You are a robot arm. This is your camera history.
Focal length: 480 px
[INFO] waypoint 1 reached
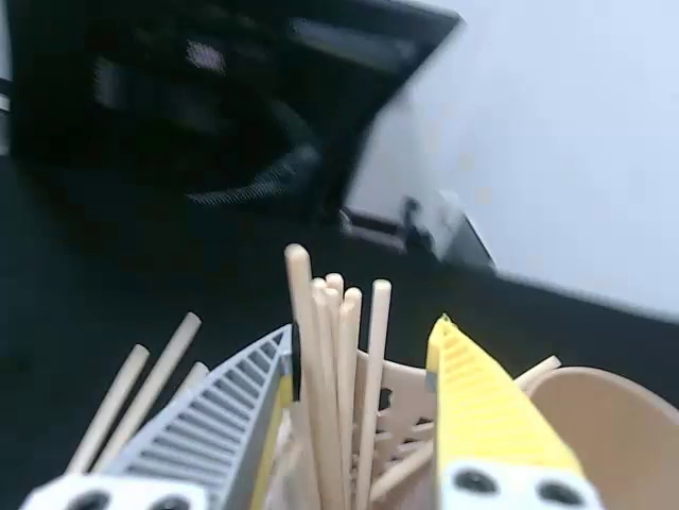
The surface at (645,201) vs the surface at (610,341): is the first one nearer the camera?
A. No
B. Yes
A. No
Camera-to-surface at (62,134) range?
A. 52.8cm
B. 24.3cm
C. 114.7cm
A. 52.8cm
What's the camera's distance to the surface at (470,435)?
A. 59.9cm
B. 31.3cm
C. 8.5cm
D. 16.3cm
C. 8.5cm
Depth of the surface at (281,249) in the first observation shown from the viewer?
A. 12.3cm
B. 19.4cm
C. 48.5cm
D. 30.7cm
C. 48.5cm
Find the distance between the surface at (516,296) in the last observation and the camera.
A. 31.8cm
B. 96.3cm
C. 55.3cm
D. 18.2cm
C. 55.3cm
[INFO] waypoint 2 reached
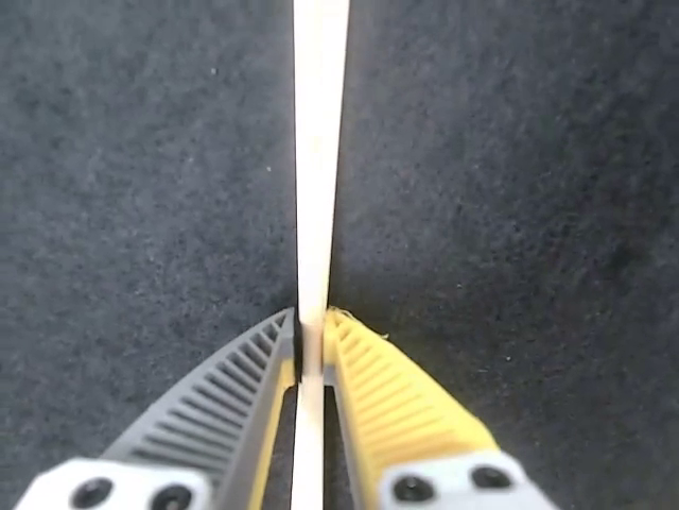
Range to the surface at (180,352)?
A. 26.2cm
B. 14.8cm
B. 14.8cm
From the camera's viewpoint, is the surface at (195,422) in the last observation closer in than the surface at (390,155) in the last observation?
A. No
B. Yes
B. Yes
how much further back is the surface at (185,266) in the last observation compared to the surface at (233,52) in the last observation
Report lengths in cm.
2.6cm
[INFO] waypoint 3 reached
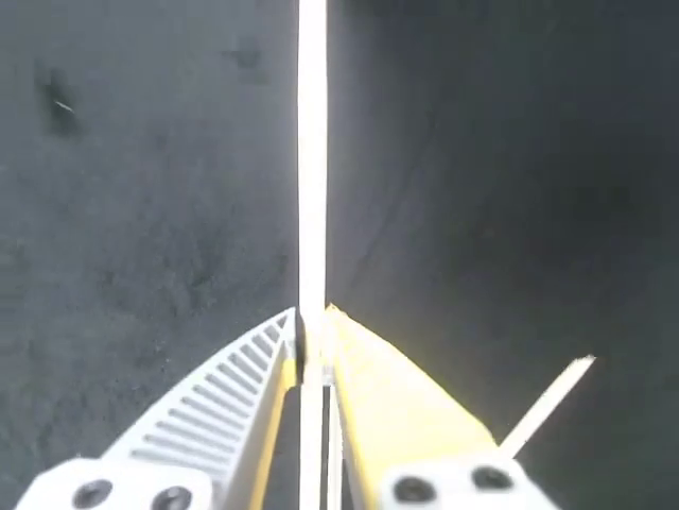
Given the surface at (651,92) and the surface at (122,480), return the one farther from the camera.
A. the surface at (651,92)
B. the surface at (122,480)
A. the surface at (651,92)
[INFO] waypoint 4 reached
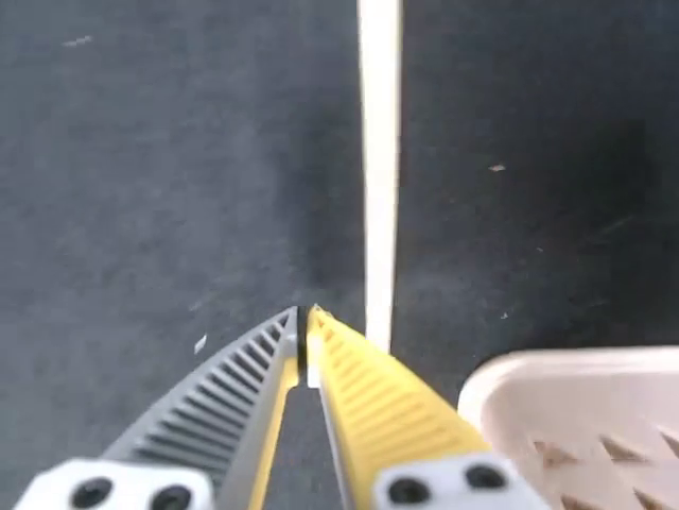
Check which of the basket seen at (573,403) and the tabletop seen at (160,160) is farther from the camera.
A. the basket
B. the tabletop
A. the basket
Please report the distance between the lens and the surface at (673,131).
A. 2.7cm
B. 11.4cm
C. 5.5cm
B. 11.4cm
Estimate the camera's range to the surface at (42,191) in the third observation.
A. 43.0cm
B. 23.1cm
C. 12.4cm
B. 23.1cm
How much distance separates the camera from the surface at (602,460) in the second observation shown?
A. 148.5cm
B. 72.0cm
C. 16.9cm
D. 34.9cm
C. 16.9cm
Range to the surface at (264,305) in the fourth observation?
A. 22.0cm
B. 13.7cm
B. 13.7cm
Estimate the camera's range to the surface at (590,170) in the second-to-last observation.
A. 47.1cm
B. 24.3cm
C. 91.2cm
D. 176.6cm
B. 24.3cm
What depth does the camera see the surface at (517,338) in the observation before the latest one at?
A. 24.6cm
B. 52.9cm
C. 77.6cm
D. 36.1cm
A. 24.6cm
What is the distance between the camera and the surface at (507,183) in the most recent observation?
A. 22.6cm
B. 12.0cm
B. 12.0cm
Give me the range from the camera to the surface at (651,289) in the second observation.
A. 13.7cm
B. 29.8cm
A. 13.7cm
